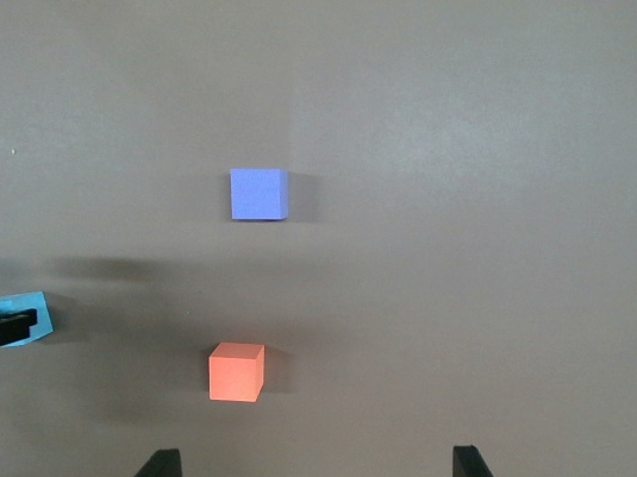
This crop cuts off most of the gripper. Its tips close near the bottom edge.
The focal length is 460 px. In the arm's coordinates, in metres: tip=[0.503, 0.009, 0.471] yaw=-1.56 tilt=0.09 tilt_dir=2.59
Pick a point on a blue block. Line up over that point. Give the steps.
Blue block: pixel (258, 189)
Where the gripper would land: (353, 264)
Error right in the image ≈ -0.111 m
Error up in the image ≈ 0.100 m
Image right, in the arm's axes = (cos(yaw), sin(yaw)) = (cos(-1.56), sin(-1.56)) = (0.011, -1.000)
Image up, in the arm's axes = (-sin(yaw), cos(yaw)) = (1.000, 0.011)
Move = error right × image right + error up × image up = -0.111 × (0.011, -1.000) + 0.100 × (1.000, 0.011) = (0.099, 0.112) m
Target = tip + move = (0.503, 0.009) + (0.099, 0.112) = (0.602, 0.121) m
Length of the move = √(0.099² + 0.112²) = 0.149 m
Lined up already (within 0.02 m)? 0.149 ≥ 0.02, so no
